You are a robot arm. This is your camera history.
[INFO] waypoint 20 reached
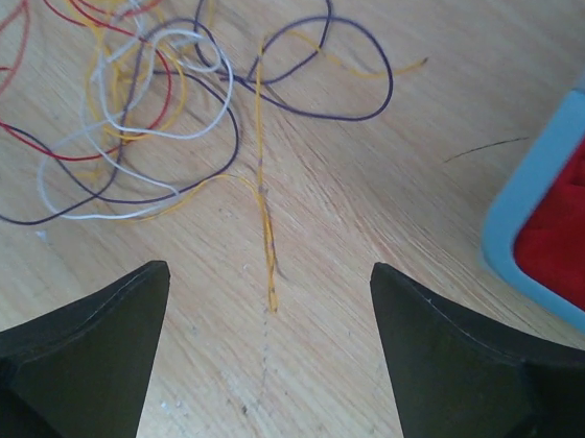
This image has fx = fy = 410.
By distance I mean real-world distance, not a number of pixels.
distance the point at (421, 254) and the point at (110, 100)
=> It comes to 22.6 centimeters.
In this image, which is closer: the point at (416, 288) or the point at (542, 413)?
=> The point at (542, 413), it seems.
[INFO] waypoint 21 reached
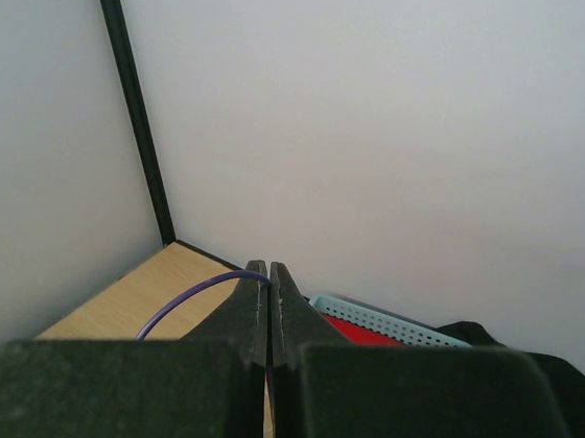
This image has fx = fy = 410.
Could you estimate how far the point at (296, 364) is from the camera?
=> Estimated at 3.3 centimeters.
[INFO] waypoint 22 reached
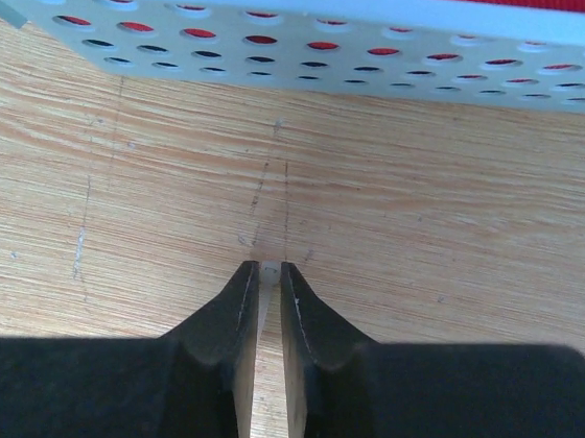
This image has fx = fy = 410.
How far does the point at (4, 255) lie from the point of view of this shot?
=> 14.6 centimeters or so.
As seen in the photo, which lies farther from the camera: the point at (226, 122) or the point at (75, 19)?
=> the point at (226, 122)
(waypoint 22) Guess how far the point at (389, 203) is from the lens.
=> Depth: 15.6 centimeters.
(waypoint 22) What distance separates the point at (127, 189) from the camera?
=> I'd estimate 14.9 centimeters.
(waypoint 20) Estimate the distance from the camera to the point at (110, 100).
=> Depth: 27.5 centimeters.
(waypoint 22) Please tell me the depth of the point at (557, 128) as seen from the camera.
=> 15.9 centimeters or so.
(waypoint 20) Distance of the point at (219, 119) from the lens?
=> It's roughly 24.1 centimeters from the lens.
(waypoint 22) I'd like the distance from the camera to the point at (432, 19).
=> About 7.5 centimeters from the camera.
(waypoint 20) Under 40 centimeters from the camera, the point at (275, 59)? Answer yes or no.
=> Yes.
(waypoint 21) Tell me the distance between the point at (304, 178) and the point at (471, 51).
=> It's about 34.8 centimeters.
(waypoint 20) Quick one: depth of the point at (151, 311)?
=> Roughly 12.6 centimeters from the viewpoint.
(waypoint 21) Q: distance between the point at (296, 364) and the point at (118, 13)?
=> Roughly 95.2 centimeters.
